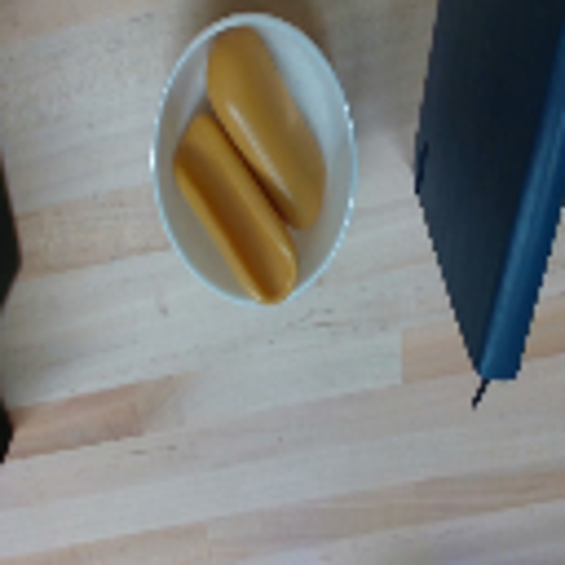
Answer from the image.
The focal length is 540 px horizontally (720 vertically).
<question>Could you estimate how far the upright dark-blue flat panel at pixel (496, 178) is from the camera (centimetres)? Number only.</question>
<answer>22.3</answer>
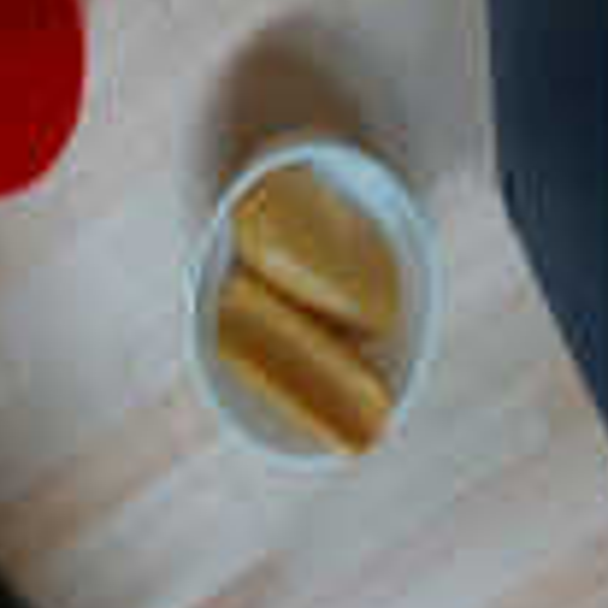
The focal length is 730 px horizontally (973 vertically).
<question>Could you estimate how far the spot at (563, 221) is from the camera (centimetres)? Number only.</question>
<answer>27.4</answer>
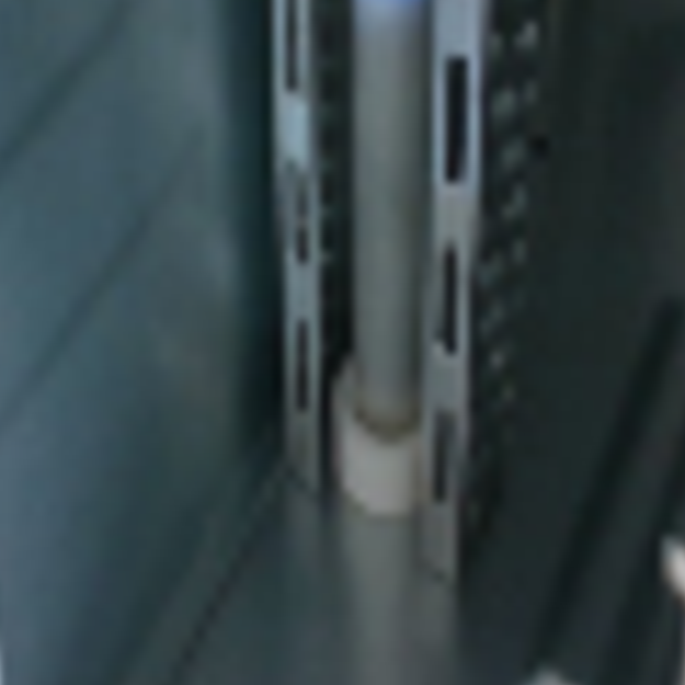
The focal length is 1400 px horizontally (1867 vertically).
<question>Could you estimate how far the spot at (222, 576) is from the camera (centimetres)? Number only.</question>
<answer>22.1</answer>
